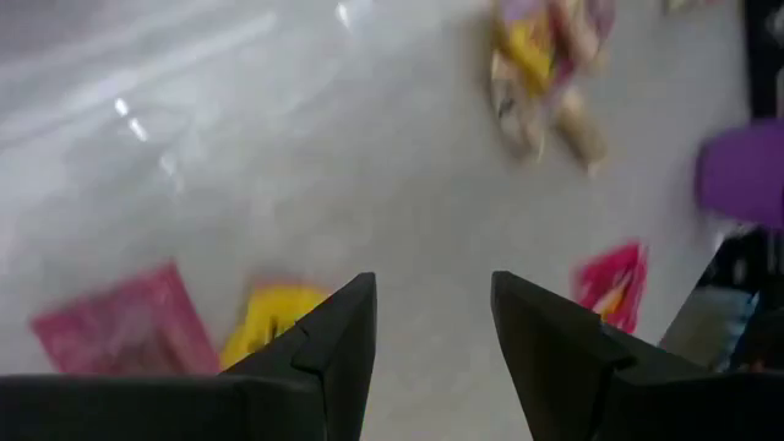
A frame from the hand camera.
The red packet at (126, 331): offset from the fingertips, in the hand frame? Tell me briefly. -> Approximately 127 mm left, 47 mm down and 48 mm forward.
